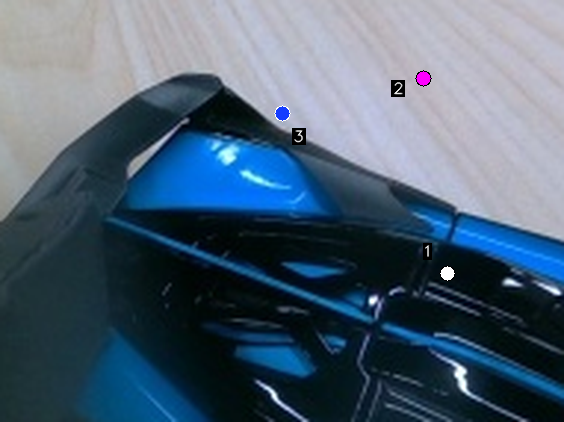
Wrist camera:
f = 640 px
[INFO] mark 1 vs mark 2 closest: Mark 1
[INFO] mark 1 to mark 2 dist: 7.7 centimetres
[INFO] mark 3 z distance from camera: 14.9 centimetres
